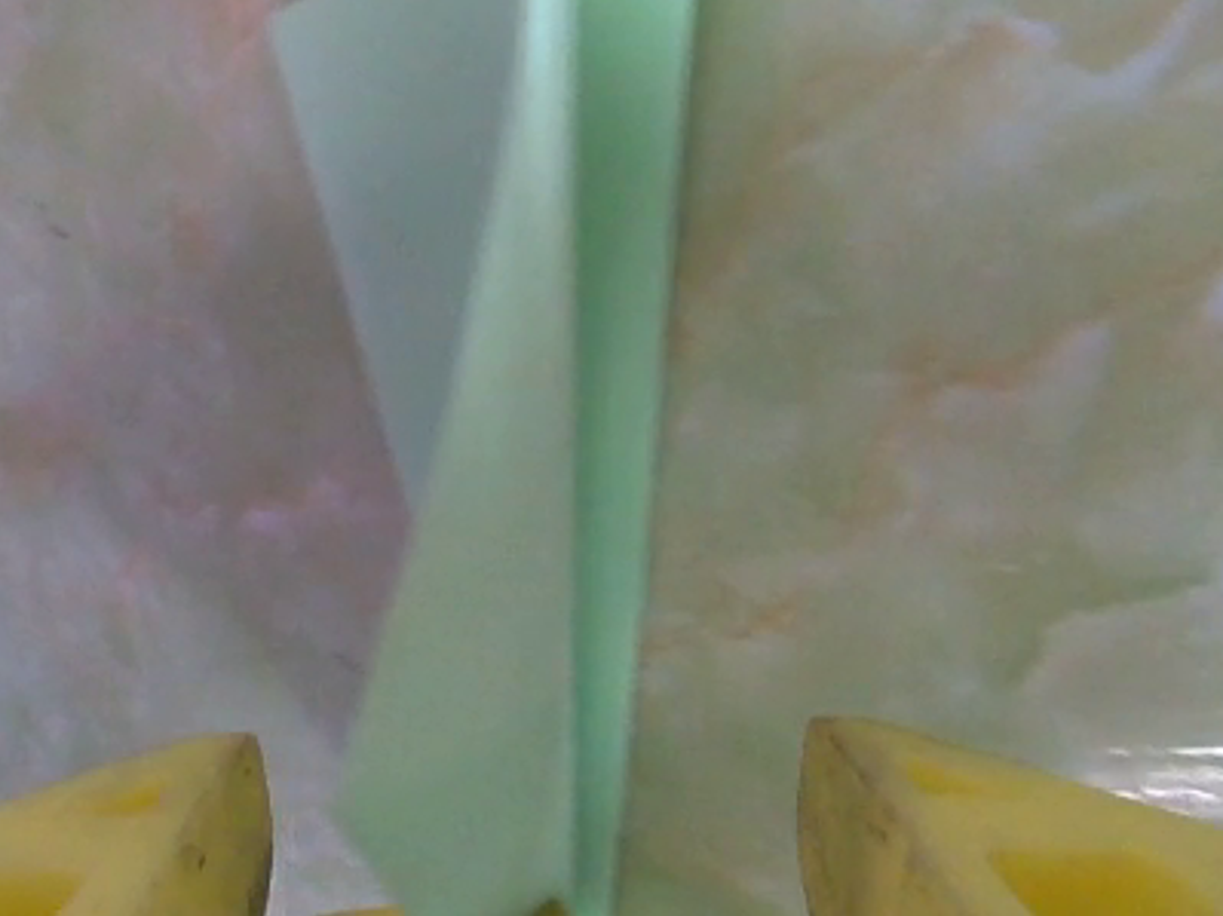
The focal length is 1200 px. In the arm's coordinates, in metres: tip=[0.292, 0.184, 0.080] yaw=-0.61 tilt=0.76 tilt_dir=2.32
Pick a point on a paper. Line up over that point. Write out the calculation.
Paper: at (485, 87)
Spot straight below the gripper: (921, 497)
Gap right in the image ≈ -0.067 m
Gap up in the image ≈ 0.045 m
Image right, in the arm's axes = (cos(yaw), sin(yaw)) = (cos(-0.61), sin(-0.61)) = (0.820, -0.573)
Image up, in the arm's axes = (-sin(yaw), cos(yaw)) = (0.573, 0.820)
Move = gap right * image right + gap up * image up = -0.067 * (0.820, -0.573) + 0.045 * (0.573, 0.820) = (-0.029, 0.075) m
Goal = tip + move = (0.292, 0.184) + (-0.029, 0.075) = (0.263, 0.259) m
Length of the move = sqrt((-0.029)^2 + 0.075^2) = 0.080 m
Lined up before moving (within 0.02 m)? 0.080 >= 0.02, so no
